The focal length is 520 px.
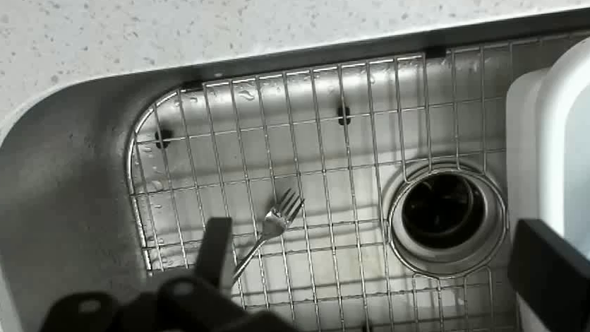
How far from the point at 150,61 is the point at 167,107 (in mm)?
229

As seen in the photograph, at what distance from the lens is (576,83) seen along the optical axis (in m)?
0.333

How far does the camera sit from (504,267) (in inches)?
23.09

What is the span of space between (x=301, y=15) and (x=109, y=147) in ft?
1.000

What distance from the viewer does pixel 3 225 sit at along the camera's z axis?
353mm

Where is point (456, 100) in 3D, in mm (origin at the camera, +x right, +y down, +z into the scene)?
(163, -66, 532)

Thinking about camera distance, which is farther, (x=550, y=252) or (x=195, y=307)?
(x=550, y=252)

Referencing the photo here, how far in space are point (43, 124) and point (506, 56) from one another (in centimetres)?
42.6

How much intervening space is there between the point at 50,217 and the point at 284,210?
227mm

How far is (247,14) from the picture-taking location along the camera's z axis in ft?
0.960

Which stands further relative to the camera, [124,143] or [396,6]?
[124,143]

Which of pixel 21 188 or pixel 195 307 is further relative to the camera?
pixel 21 188

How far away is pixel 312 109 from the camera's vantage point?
525 millimetres

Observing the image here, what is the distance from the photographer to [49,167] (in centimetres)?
41.3

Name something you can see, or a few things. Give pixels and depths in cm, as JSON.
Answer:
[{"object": "sink", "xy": [58, 189], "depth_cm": 43.5}, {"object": "drain", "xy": [443, 210], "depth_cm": 57.5}, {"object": "fork", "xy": [277, 220], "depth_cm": 54.5}]

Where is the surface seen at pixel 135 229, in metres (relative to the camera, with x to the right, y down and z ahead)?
(-0.174, 0.069, 0.555)

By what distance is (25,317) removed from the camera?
0.370 metres

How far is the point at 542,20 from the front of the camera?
0.314m
